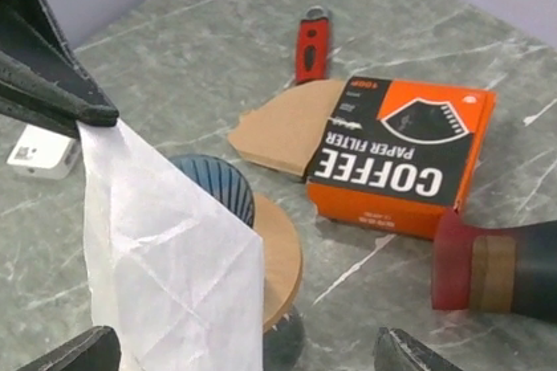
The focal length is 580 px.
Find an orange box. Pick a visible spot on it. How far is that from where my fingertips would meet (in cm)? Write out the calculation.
Where the fingertips would meet: at (245, 341), depth ≈ 14.9 cm
Orange box: at (391, 164), depth ≈ 50.3 cm
Forward = object depth - fingertip depth = 50.3 - 14.9 = 35.4 cm
Right of the fingertips ≈ 11.4 cm
Down from the fingertips ≈ -11.0 cm
Distance = √(forward² + right² + down²) = √(35.4² + 11.4² + (-11.0)²) = 38.8 cm
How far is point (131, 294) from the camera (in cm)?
16.7
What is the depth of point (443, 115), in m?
0.511
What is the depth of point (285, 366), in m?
0.493
